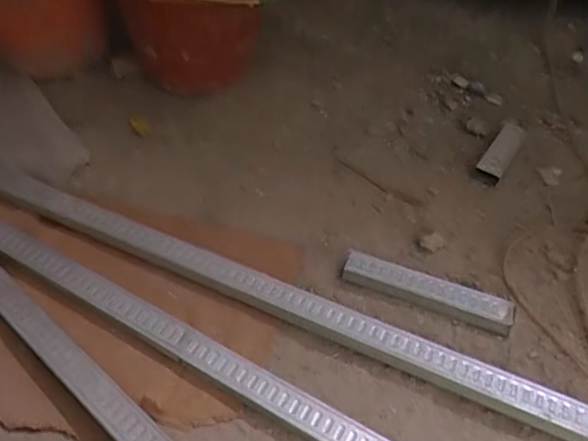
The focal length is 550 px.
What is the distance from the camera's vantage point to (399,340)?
57.2 cm

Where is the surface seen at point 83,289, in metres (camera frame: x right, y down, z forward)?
(-0.235, 0.077, 0.597)

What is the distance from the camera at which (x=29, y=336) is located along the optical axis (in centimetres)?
57.2

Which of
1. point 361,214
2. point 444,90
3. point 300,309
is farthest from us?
point 444,90

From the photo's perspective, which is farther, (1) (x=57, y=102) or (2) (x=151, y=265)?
(1) (x=57, y=102)

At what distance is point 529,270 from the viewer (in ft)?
2.168

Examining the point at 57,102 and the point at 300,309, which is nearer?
the point at 300,309

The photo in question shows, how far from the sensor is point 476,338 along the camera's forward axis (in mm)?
603

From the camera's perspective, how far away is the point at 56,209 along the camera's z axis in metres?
0.686

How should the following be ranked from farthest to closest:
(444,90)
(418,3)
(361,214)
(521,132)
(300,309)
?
(418,3)
(444,90)
(521,132)
(361,214)
(300,309)

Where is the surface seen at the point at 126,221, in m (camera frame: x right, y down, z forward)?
(-0.206, 0.002, 0.666)

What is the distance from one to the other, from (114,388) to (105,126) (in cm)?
49.6

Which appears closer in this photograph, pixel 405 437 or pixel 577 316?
pixel 405 437

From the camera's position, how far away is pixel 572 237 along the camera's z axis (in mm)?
684

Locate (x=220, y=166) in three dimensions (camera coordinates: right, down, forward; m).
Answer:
(-0.107, -0.078, 0.792)

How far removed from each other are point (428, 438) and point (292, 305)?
7.32 inches

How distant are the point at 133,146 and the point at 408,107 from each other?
1.404 feet

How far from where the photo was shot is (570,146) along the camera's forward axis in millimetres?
780

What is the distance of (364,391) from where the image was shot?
0.568 metres

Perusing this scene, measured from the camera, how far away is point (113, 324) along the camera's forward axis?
1.919 feet

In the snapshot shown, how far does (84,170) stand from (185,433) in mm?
414

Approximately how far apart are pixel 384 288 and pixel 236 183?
280 millimetres

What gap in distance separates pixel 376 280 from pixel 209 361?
206mm
